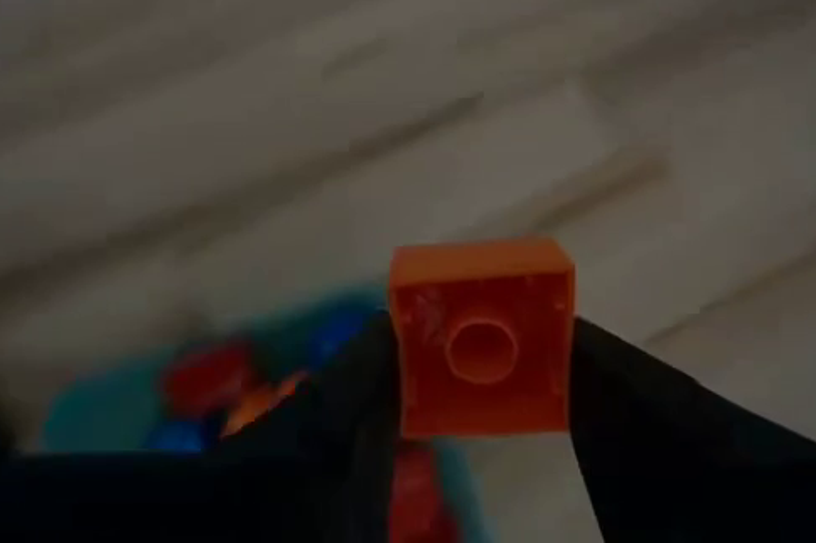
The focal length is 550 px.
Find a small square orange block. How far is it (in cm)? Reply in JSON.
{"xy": [479, 338], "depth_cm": 9.1}
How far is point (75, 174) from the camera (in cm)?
22.9
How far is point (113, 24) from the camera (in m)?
0.229
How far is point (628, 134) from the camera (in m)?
0.271
